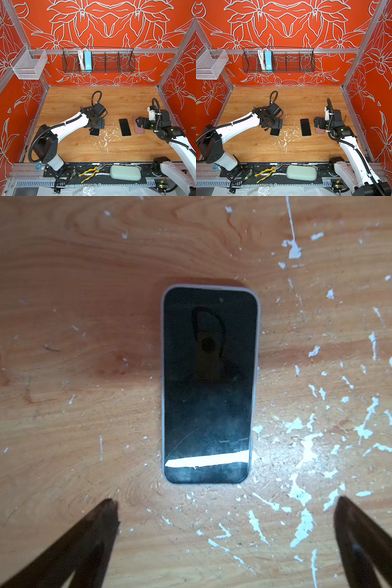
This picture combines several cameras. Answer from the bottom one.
Question: Measure the width of the cased phone near 207,385 from the image.
A) 7.4 centimeters
B) 34.3 centimeters
C) 3.4 centimeters
D) 15.9 centimeters
Answer: A

Question: If you measured the cased phone near 207,385 with a tape, what would you get along its longest side?
A) 30.3 centimeters
B) 14.8 centimeters
C) 21.2 centimeters
D) 10.4 centimeters
Answer: B

Question: How far away from the viewer does the cased phone near 207,385 sit?
A) 31.7 centimeters
B) 17.3 centimeters
C) 105.7 centimeters
D) 57.9 centimeters
Answer: B

